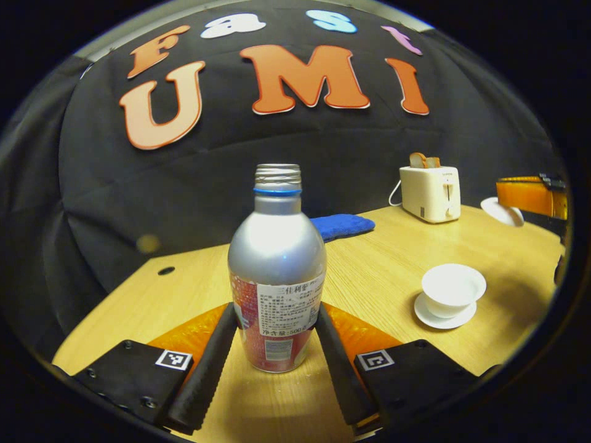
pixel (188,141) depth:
15.7 inches
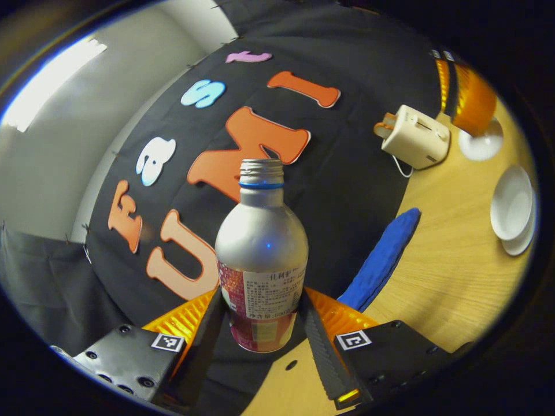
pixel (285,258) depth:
3.7 inches
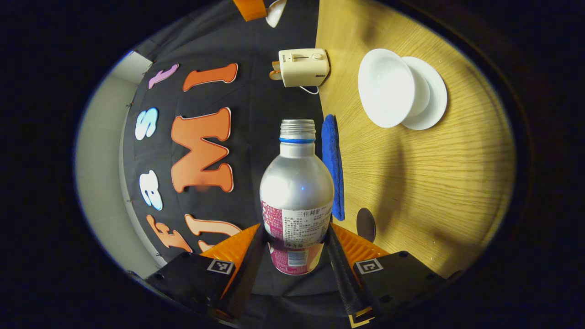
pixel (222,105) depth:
19.1 inches
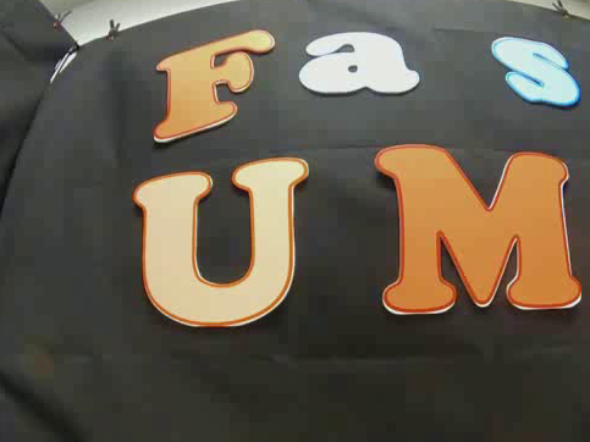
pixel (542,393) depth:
18.5 inches
